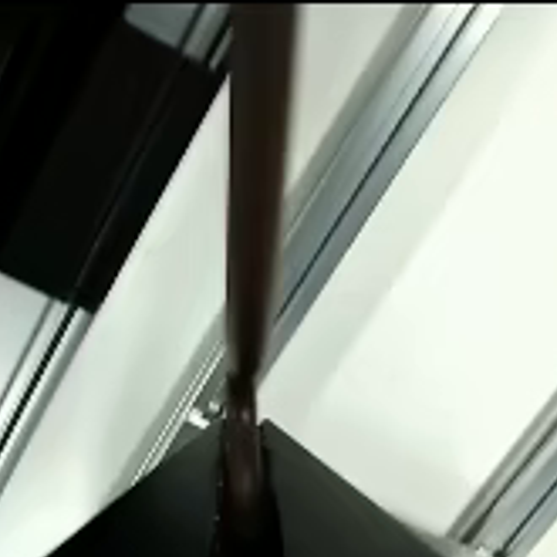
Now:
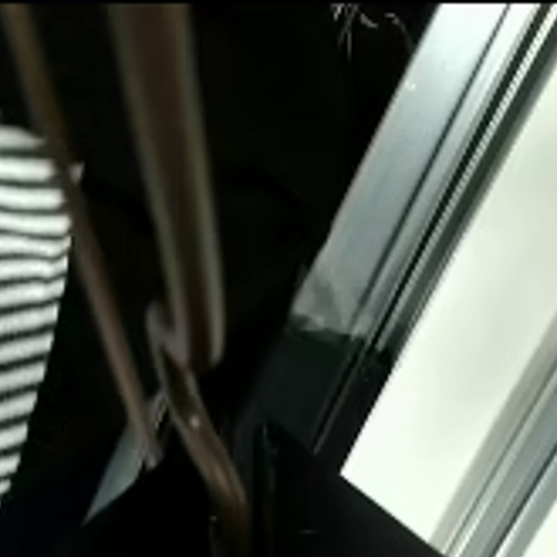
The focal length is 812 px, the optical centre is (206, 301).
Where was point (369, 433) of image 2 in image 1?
[190, 159]
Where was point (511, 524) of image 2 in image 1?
[320, 253]
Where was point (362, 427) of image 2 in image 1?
[184, 151]
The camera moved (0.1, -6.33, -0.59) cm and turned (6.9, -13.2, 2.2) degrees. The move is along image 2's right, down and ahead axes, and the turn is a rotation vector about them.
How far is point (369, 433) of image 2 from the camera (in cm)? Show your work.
Match in image 1: (190, 159)
Lens distortion: small
Corrected for the turn = (190, 159) rotated by (-6.9, 13.2, -2.2) degrees = (375, 254)
Parallax in y = 254 - 433 = -179 px
Pixels from centre = 254 - 301 = -47 px
Depth = (focal length * move down - pixels from centre * move ahead) / parallax = (812 * (-6.33) - (-47) * (-0.59)) / (-179) = (-5139.96 - 27.73) / (-179) = -5167.69 / (-179) = 28.9 cm
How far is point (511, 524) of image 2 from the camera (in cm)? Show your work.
Match in image 1: (320, 253)
Lens distortion: small
Corrected for the turn = (320, 253) rotated by (-6.9, 13.2, -2.2) degrees = (521, 343)
Parallax in y = 343 - 524 = -181 px
Pixels from centre = 343 - 301 = 42 px
Depth = (focal length * move down - pixels from centre * move ahead) / parallax = (812 * (-6.33) - 42 * (-0.59)) / (-181) = (-5139.96 - (-24.78)) / (-181) = -5115.18 / (-181) = 28.3 cm
